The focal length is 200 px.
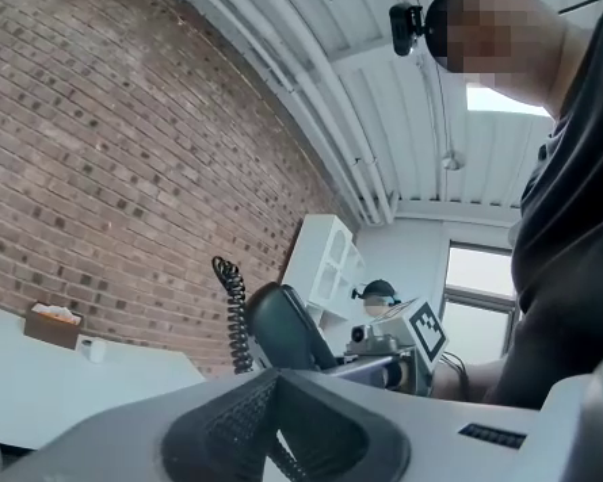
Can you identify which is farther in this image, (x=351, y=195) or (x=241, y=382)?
(x=351, y=195)

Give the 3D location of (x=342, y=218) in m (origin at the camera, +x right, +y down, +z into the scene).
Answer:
(0.474, -0.264, 2.411)

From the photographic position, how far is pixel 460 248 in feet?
7.61

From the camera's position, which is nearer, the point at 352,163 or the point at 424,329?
the point at 424,329

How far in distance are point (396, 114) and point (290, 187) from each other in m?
1.18

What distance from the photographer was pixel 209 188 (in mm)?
1045

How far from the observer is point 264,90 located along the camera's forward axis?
4.344ft

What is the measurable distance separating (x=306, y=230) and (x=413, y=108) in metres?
1.42

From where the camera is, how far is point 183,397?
59 mm

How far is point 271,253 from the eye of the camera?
1.48 m

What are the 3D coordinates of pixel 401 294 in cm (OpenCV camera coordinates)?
(114.2, 57.7, 218.0)

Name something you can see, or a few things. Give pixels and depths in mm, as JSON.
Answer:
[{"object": "handset", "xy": [283, 325], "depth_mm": 162}]

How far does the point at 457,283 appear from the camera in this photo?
215.1cm

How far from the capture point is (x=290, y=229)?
1640mm

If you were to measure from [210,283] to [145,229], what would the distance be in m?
0.47

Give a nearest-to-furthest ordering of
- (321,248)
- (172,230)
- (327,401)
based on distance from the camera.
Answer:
(327,401), (172,230), (321,248)

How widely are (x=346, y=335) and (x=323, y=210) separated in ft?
4.30

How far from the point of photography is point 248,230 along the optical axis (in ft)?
4.23
